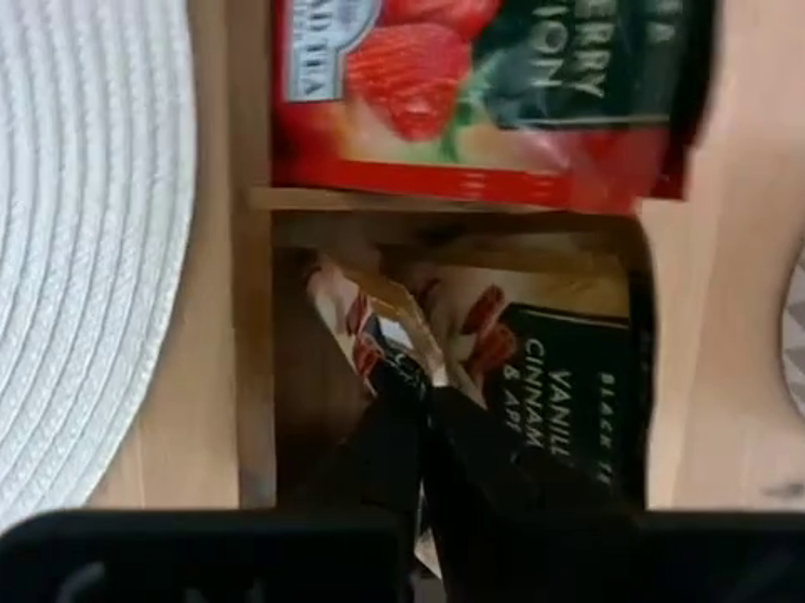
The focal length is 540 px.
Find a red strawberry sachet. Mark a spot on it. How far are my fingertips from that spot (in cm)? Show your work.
Where the fingertips would meet: at (418, 397), depth ≈ 10.9 cm
Red strawberry sachet: at (455, 99), depth ≈ 8.6 cm
Ahead = object depth − fingertip depth = 8.6 − 10.9 = -2.3 cm
Right of the fingertips ≈ 0.4 cm
Down from the fingertips ≈ -5.1 cm
Total distance = √(ahead² + right² + down²) = √((-2.3)² + 0.4² + (-5.1)²) = 5.6 cm
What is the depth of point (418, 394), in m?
0.096
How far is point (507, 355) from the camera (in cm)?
10.4
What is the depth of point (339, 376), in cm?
15.9
